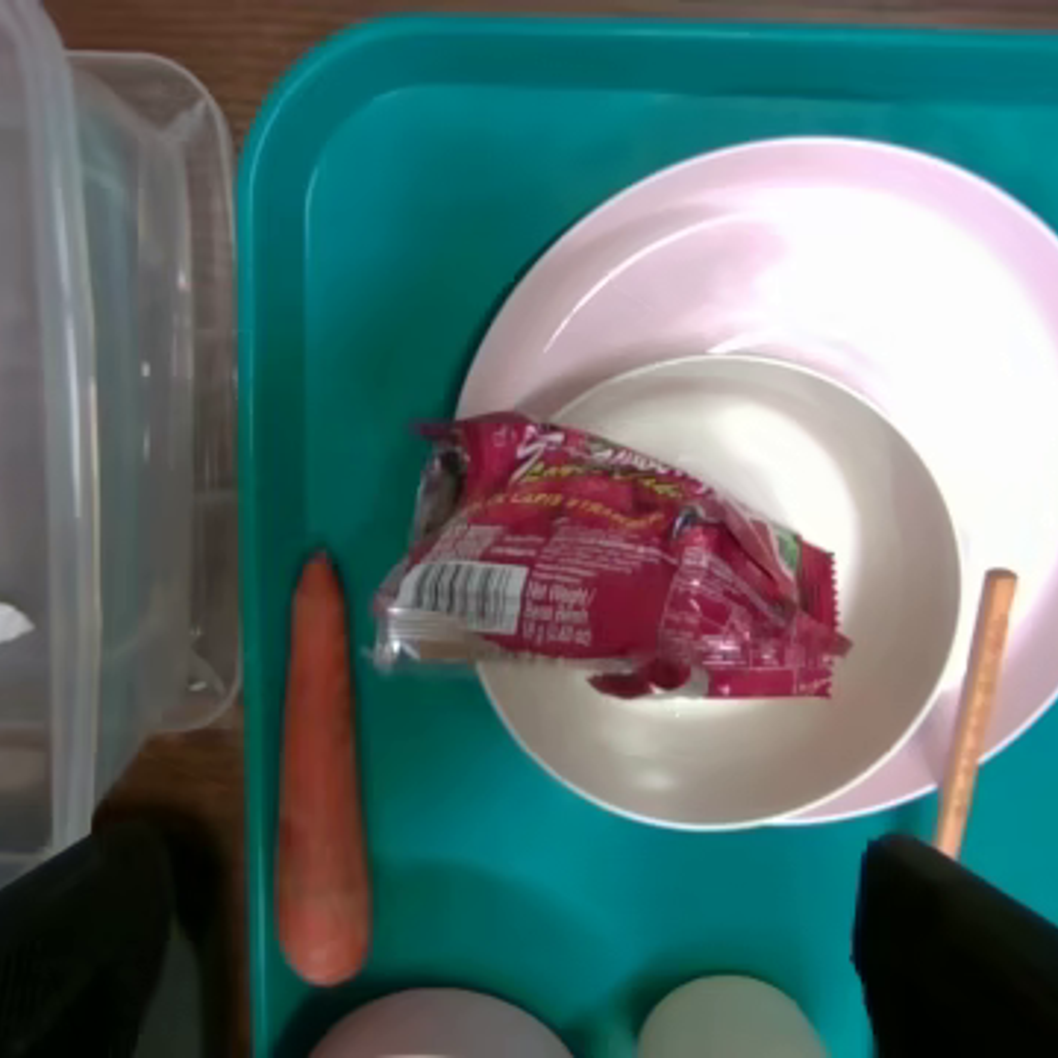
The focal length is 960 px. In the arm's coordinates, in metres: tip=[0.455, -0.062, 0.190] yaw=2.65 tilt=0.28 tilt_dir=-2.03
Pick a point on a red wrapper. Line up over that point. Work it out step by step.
Red wrapper: at (589, 562)
Going straight down, the gripper lands at: (518, 580)
Gap right in the picture ≈ 0.017 m
Gap up in the picture ≈ 0.004 m
Picture right, in the arm's axes = (cos(yaw), sin(yaw)) = (cos(2.65), sin(2.65)) = (-0.882, 0.472)
Picture up, in the arm's axes = (-sin(yaw), cos(yaw)) = (-0.472, -0.882)
Move = gap right × picture right + gap up × picture up = 0.017 × (-0.882, 0.472) + 0.004 × (-0.472, -0.882) = (-0.017, 0.004) m
New position = tip + move = (0.455, -0.062) + (-0.017, 0.004) = (0.438, -0.058) m
Distance to move = √((-0.017)² + 0.004²) = 0.017 m
Already lined up (within 0.02 m)? 0.017 < 0.02, so yes
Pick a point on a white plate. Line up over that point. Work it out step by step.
White plate: at (830, 254)
Going straight down, the gripper lands at: (518, 580)
Gap right in the picture ≈ 0.083 m
Gap up in the picture ≈ 0.080 m
Picture right, in the arm's axes = (cos(yaw), sin(yaw)) = (cos(2.65), sin(2.65)) = (-0.882, 0.472)
Picture up, in the arm's axes = (-sin(yaw), cos(yaw)) = (-0.472, -0.882)
Move = gap right × picture right + gap up × picture up = 0.083 × (-0.882, 0.472) + 0.080 × (-0.472, -0.882) = (-0.111, -0.031) m
New position = tip + move = (0.455, -0.062) + (-0.111, -0.031) = (0.344, -0.093) m
Distance to move = √((-0.111)² + (-0.031)²) = 0.115 m
Already lined up (within 0.02 m)? 0.115 ≥ 0.02, so no
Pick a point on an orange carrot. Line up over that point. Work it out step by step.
Orange carrot: at (321, 877)
Going straight down, the gripper lands at: (518, 580)
Gap right in the picture ≈ -0.056 m
Gap up in the picture ≈ -0.098 m
Picture right, in the arm's axes = (cos(yaw), sin(yaw)) = (cos(2.65), sin(2.65)) = (-0.882, 0.472)
Picture up, in the arm's axes = (-sin(yaw), cos(yaw)) = (-0.472, -0.882)
Move = gap right × picture right + gap up × picture up = -0.056 × (-0.882, 0.472) + (-0.098) × (-0.472, -0.882) = (0.096, 0.060) m
New position = tip + move = (0.455, -0.062) + (0.096, 0.060) = (0.551, -0.002) m
Distance to move = √(0.096² + 0.060²) = 0.113 m
Already lined up (within 0.02 m)? 0.113 ≥ 0.02, so no
